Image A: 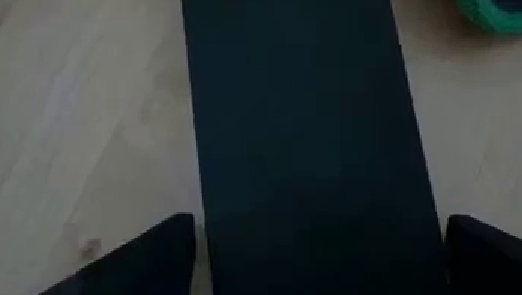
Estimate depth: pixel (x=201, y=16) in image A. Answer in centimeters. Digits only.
11.7
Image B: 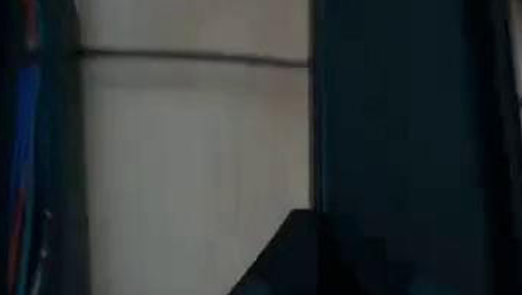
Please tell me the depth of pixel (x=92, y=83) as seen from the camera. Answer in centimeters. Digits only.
26.1
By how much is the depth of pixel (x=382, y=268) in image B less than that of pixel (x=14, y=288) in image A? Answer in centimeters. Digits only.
5.1
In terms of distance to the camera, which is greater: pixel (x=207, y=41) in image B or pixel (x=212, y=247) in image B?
pixel (x=207, y=41) in image B
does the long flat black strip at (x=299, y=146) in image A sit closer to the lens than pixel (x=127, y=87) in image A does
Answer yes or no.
yes
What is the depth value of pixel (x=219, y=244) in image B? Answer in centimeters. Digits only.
23.9
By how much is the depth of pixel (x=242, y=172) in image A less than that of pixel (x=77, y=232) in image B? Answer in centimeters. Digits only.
12.4
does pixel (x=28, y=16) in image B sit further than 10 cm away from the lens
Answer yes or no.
yes
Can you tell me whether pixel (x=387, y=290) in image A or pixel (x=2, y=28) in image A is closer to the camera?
pixel (x=387, y=290) in image A
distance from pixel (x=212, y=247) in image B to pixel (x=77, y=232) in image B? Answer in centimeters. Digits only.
6.4
